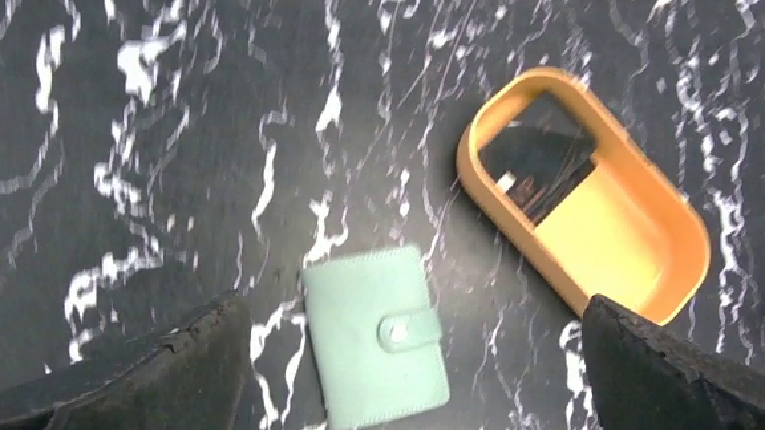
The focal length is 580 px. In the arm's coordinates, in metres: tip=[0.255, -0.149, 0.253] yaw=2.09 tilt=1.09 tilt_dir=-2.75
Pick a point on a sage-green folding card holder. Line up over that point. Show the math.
Sage-green folding card holder: pixel (369, 312)
Where the gripper would land: (336, 332)
Error right in the image ≈ 0.020 m
Error up in the image ≈ 0.013 m
Image right, in the arm's axes = (cos(yaw), sin(yaw)) = (cos(2.09), sin(2.09)) = (-0.496, 0.868)
Image up, in the arm's axes = (-sin(yaw), cos(yaw)) = (-0.868, -0.496)
Move = error right · image right + error up · image up = 0.020 · (-0.496, 0.868) + 0.013 · (-0.868, -0.496) = (-0.021, 0.011) m
Target = tip + move = (0.255, -0.149) + (-0.021, 0.011) = (0.234, -0.138) m
Length of the move = √((-0.021)² + 0.011²) = 0.024 m
Lined up before moving (within 0.02 m)? 0.024 ≥ 0.02, so no
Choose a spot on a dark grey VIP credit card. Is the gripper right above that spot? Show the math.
Dark grey VIP credit card: pixel (538, 162)
Where the gripper would land: (336, 332)
Error right in the image ≈ 0.134 m
Error up in the image ≈ 0.117 m
Image right, in the arm's axes = (cos(yaw), sin(yaw)) = (cos(2.09), sin(2.09)) = (-0.496, 0.868)
Image up, in the arm's axes = (-sin(yaw), cos(yaw)) = (-0.868, -0.496)
Move = error right · image right + error up · image up = 0.134 · (-0.496, 0.868) + 0.117 · (-0.868, -0.496) = (-0.168, 0.058) m
Target = tip + move = (0.255, -0.149) + (-0.168, 0.058) = (0.087, -0.091) m
Length of the move = √((-0.168)² + 0.058²) = 0.178 m
Lined up (within 0.02 m)? 0.178 ≥ 0.02, so no
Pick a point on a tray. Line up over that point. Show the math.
Tray: pixel (615, 242)
Where the gripper would land: (336, 332)
Error right in the image ≈ 0.204 m
Error up in the image ≈ 0.069 m
Image right, in the arm's axes = (cos(yaw), sin(yaw)) = (cos(2.09), sin(2.09)) = (-0.496, 0.868)
Image up, in the arm's axes = (-sin(yaw), cos(yaw)) = (-0.868, -0.496)
Move = error right · image right + error up · image up = 0.204 · (-0.496, 0.868) + 0.069 · (-0.868, -0.496) = (-0.161, 0.143) m
Target = tip + move = (0.255, -0.149) + (-0.161, 0.143) = (0.094, -0.006) m
Length of the move = √((-0.161)² + 0.143²) = 0.215 m
Lined up before moving (within 0.02 m)? 0.215 ≥ 0.02, so no
